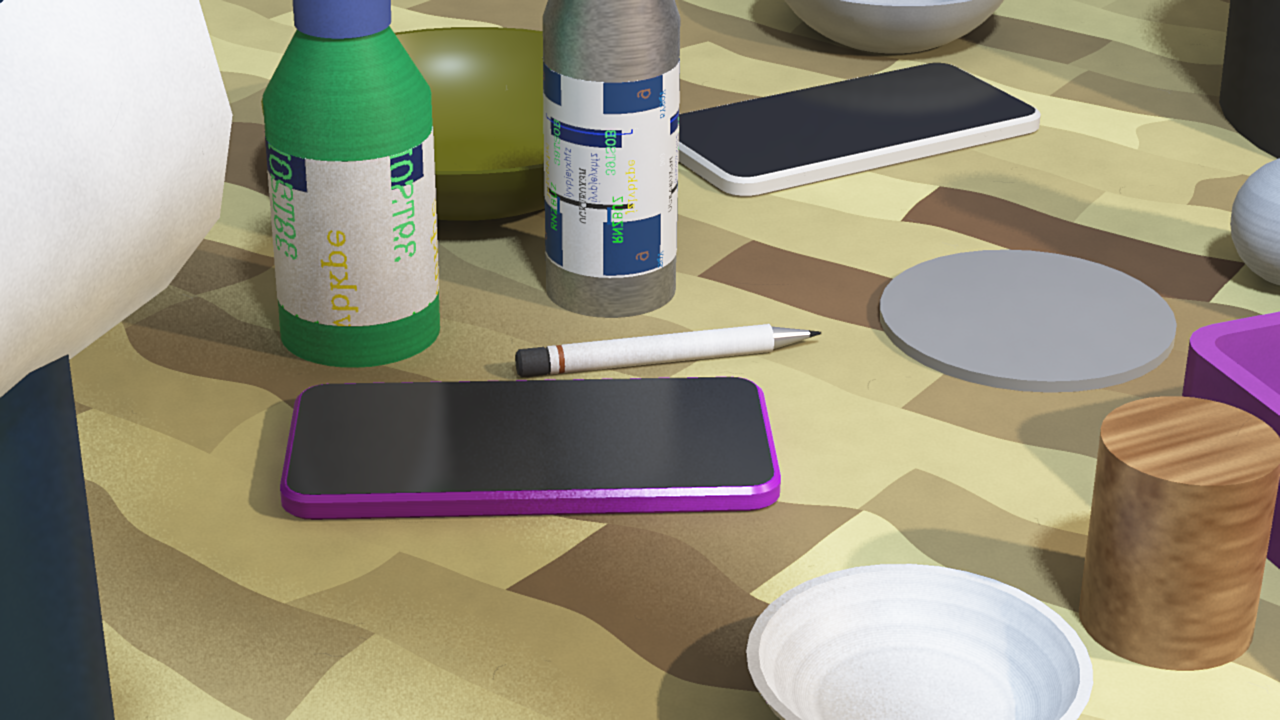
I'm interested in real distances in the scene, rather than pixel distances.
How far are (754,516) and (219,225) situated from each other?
0.271 m

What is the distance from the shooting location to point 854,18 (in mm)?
945

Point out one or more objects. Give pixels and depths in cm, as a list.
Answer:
- coaster (1027, 320): 73.9 cm
- phone (529, 448): 65.3 cm

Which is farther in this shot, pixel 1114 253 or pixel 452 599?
pixel 1114 253

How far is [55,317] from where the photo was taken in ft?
1.133

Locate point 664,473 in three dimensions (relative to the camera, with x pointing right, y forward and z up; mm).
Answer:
(7, 641, -33)

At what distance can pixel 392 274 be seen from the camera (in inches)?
27.68

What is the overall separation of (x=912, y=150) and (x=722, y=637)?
33.1 cm

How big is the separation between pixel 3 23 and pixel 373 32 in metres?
0.349

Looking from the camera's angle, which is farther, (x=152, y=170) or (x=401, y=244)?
(x=401, y=244)

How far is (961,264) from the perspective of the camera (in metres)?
0.777

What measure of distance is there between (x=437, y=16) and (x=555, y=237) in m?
0.301

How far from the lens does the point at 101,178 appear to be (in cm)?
34.5

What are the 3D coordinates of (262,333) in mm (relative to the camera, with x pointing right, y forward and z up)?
(-125, 735, 9)

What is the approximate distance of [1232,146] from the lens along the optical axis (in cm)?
88.5

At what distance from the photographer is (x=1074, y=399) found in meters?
0.699

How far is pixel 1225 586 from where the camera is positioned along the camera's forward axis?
0.561 meters

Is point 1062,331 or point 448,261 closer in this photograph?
point 1062,331
